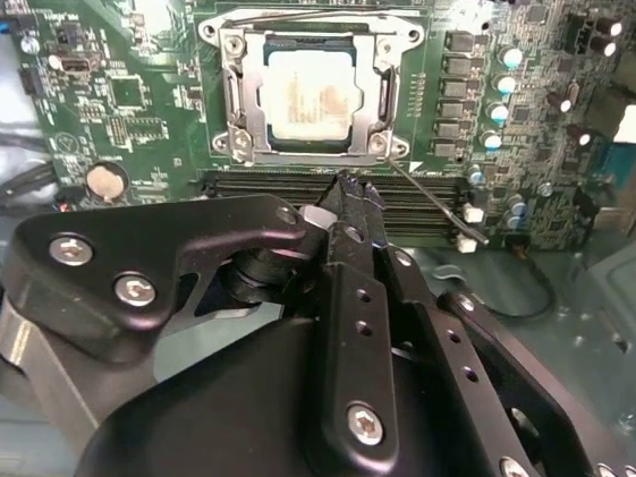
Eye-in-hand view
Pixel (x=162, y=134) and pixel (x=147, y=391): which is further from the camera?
pixel (x=162, y=134)
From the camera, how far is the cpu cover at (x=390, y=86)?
0.215 meters
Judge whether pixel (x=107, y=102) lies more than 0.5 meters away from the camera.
no
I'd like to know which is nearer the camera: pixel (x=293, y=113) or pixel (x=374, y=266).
pixel (x=374, y=266)
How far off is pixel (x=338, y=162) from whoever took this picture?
0.239 meters
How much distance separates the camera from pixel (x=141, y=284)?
0.071 meters
